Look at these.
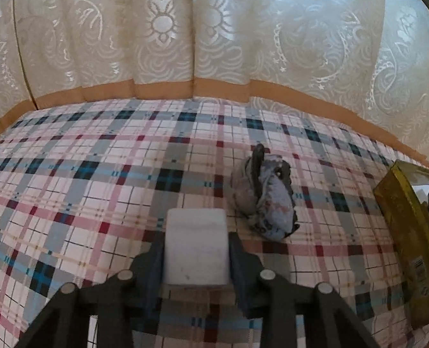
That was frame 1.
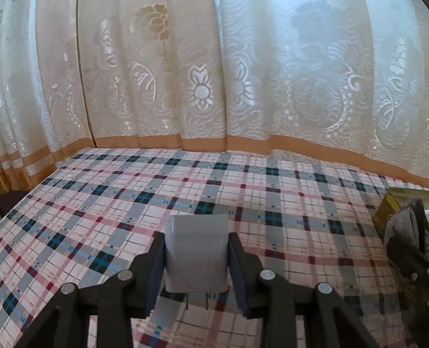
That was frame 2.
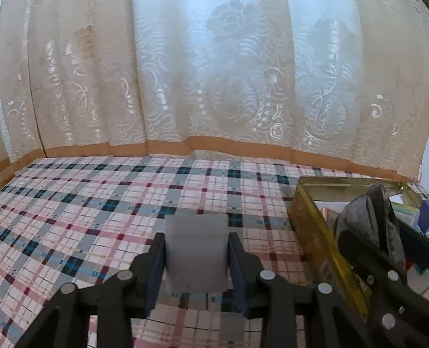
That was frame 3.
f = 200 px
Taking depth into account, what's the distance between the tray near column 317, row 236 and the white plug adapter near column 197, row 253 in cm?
Close to 13.2 centimetres.
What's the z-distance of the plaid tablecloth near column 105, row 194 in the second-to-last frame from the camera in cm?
Depth: 25.8 centimetres.
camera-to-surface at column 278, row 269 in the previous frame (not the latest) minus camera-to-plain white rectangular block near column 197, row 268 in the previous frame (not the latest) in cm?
About 6.1 centimetres further away.
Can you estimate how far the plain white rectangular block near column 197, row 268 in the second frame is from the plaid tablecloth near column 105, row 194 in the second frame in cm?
I'd say 22.1 centimetres.
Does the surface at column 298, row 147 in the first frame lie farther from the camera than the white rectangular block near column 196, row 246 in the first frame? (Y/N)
Y
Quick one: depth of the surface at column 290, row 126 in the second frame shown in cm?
About 33.8 centimetres from the camera.
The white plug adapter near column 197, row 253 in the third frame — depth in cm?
I'd estimate 10.2 centimetres.
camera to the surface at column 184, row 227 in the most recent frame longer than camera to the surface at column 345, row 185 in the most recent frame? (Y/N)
N
